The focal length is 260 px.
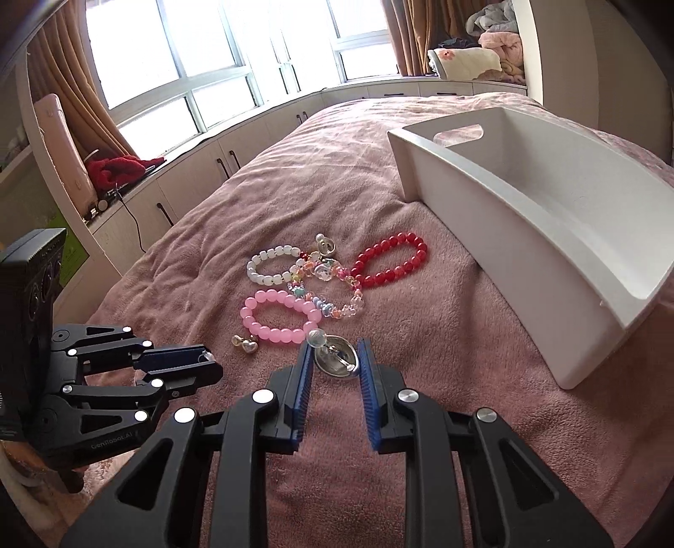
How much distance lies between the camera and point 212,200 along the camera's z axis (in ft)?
1.504

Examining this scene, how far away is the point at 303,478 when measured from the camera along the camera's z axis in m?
0.130

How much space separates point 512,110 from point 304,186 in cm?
33.0

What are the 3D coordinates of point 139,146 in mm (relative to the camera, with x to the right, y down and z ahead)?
(-1198, -814, 1070)

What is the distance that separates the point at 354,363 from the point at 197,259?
0.315m

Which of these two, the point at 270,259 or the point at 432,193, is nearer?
the point at 432,193

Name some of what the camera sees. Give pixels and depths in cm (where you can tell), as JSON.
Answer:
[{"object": "clear bead", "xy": [317, 339]}, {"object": "white open box", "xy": [526, 235], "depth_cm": 11.2}]

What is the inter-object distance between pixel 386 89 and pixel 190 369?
1880 mm

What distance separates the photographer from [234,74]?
1464 millimetres

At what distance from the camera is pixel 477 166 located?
142mm

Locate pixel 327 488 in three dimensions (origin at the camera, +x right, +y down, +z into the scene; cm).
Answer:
(-0.6, 12.9, 12.2)

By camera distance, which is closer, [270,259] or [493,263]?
[493,263]

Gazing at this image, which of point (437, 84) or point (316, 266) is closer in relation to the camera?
point (316, 266)

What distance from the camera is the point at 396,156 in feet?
0.912

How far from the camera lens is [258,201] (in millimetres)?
401

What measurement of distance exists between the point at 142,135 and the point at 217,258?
154.3 centimetres

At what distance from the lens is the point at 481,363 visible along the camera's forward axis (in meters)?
0.154

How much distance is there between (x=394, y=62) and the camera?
1629mm
